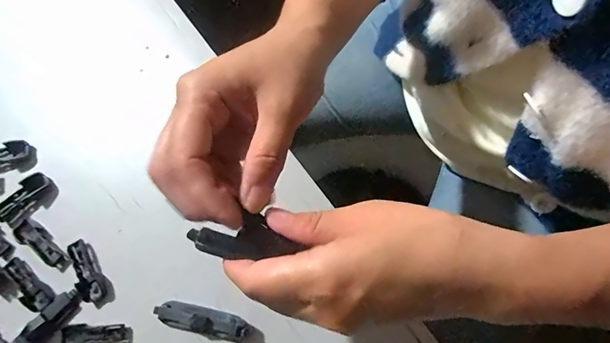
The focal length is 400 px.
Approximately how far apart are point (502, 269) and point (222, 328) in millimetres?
199

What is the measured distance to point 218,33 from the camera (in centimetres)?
85.6

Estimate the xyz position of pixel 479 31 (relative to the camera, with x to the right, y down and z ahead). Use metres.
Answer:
(0.108, -0.086, 0.250)

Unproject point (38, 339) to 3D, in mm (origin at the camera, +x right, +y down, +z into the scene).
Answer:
(-206, 130, 308)

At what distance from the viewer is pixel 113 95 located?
0.370 m

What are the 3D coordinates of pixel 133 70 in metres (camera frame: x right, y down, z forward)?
(-0.158, -0.092, 0.373)

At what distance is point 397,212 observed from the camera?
0.639 feet

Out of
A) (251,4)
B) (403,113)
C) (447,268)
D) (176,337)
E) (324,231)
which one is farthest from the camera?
(251,4)

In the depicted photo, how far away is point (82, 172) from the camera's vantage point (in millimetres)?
351

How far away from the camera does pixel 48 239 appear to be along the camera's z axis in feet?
1.100

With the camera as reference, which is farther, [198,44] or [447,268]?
[198,44]

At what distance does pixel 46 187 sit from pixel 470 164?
39.1 cm

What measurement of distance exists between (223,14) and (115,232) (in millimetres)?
635

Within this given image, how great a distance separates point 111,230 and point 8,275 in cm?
9.0

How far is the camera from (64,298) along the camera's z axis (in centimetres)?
31.7

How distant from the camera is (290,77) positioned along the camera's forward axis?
20.5 centimetres

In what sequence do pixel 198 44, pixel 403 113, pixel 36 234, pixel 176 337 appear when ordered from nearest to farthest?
pixel 176 337 < pixel 36 234 < pixel 198 44 < pixel 403 113

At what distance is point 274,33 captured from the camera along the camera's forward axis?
222mm

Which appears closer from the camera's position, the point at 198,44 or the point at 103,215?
the point at 103,215

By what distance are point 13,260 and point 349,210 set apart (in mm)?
298

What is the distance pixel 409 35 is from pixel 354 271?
0.872ft

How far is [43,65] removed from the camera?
392 millimetres
